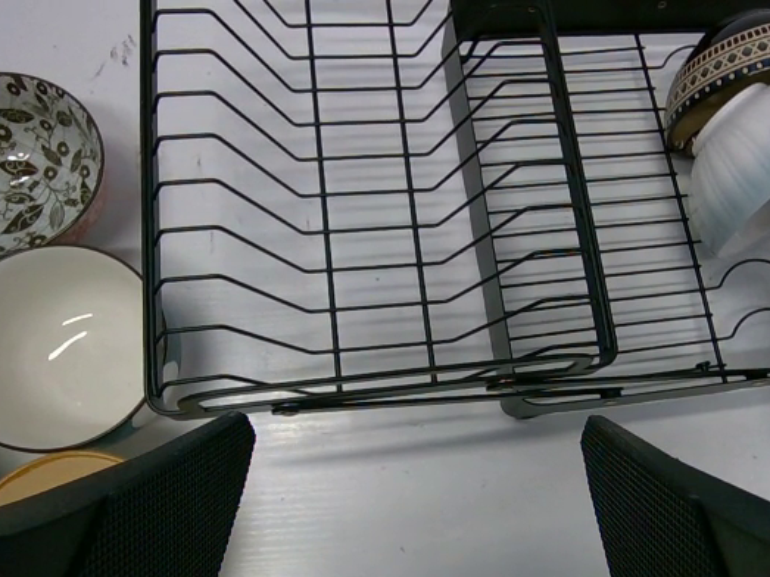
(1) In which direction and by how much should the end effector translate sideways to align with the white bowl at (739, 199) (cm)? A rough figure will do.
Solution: It comes to 17 centimeters right.
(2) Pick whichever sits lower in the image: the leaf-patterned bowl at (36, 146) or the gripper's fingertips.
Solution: In the image, the gripper's fingertips appear lower than the leaf-patterned bowl at (36, 146).
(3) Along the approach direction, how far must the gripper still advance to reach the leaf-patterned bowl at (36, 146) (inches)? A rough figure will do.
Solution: Roughly 10 inches ahead of the tips.
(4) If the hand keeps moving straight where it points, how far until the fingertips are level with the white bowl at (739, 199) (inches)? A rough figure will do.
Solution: Estimated 7 inches.
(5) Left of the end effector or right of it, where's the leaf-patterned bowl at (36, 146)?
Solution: It's left for the leaf-patterned bowl at (36, 146).
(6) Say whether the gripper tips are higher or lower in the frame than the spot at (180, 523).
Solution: In the frame, the gripper tips appear higher than the spot at (180, 523).
